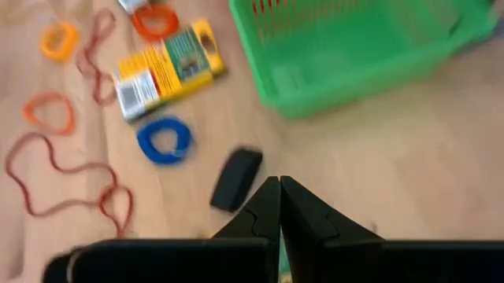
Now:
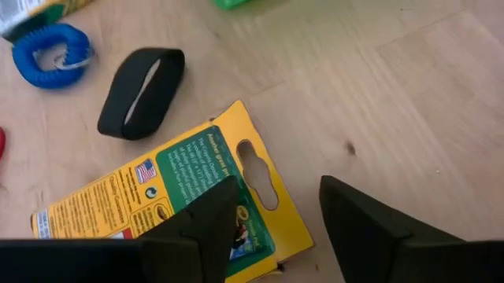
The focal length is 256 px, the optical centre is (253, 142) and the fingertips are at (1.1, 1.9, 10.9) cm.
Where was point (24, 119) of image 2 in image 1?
[143, 185]
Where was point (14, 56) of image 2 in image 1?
[138, 139]
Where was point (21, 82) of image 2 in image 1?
[141, 156]
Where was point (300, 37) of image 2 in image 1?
[342, 145]
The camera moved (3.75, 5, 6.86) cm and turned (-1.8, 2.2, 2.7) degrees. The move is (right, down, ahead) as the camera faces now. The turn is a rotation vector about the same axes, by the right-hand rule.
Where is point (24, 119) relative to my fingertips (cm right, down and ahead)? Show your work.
Match in image 1: (143, 185)
Lens distortion: small
Without the rotation = (143, 185) rotated by (1.8, -2.2, -2.7) degrees = (134, 183)
Shift in x = 134 − 24 = 110 px
Pixels from centre = 134 − 253 = -119 px
Depth = (focal length × move right − pixels from centre × move ahead) / shift = (256 × 3.75 − (-119) × 6.86) / 110 = (960 − (-816.34)) / 110 = 1776.34 / 110 = 16.1 cm
Right of the camera ≈ -14.6 cm
Down from the camera ≈ -1.5 cm
Offset = (right, down, depth) − fingertips = (-14.6, -1.5, 16.1) − (1.1, 1.9, 10.9) = (-15.7, -3.4, 5.2) cm
Between the fingers? no
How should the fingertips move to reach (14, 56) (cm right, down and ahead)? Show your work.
Match in image 1: (138, 139)
Lens distortion: small
Without the rotation = (138, 139) rotated by (1.8, -2.2, -2.7) degrees = (126, 137)
Shift in x = 126 − 14 = 112 px
Pixels from centre = 126 − 253 = -127 px
Depth = (focal length × move right − pixels from centre × move ahead) / shift = (256 × 3.75 − (-127) × 6.86) / 112 = (960 − (-871.22)) / 112 = 1831.22 / 112 = 16.4 cm
Right of the camera = (x − centre x) × depth / focal length = (14 − 253) × 16.4 / 256 = -15.3 cm
Down from the camera = (y − centre y) × depth / focal length = (56 − 142) × 16.4 / 256 = -5.5 cm
Offset = (right, down, depth) − fingertips = (-15.3, -5.5, 16.4) − (1.1, 1.9, 10.9) = (-16.4, -7.4, 5.5) cm
Between the fingers? no
